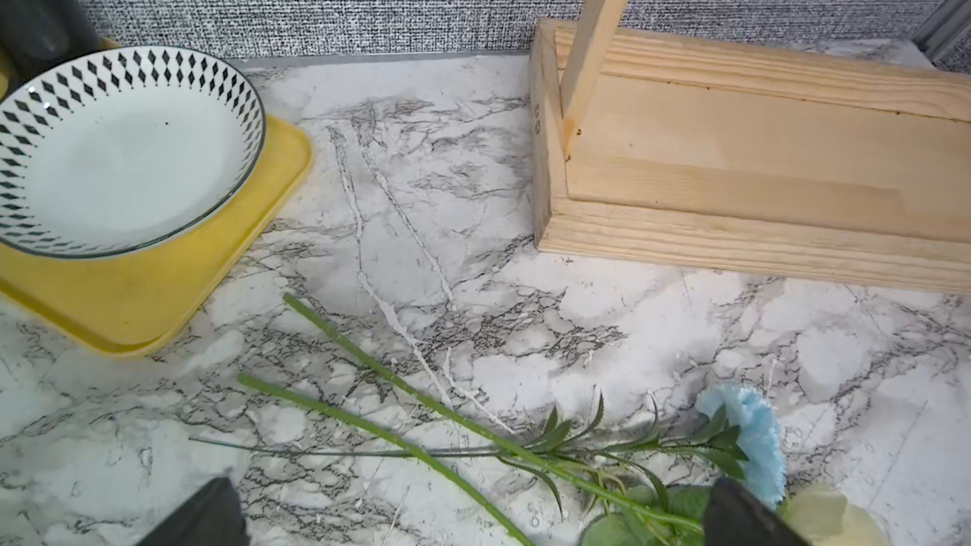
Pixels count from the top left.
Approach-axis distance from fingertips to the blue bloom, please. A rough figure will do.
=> 0.15 m.
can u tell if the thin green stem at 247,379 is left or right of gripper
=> Left.
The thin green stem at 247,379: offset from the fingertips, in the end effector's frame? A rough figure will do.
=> Left: 0.14 m, then down: 0.13 m, then forward: 0.17 m.
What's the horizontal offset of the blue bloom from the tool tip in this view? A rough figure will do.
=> Right: 0.18 m.
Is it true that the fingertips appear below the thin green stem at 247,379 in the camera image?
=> Yes.
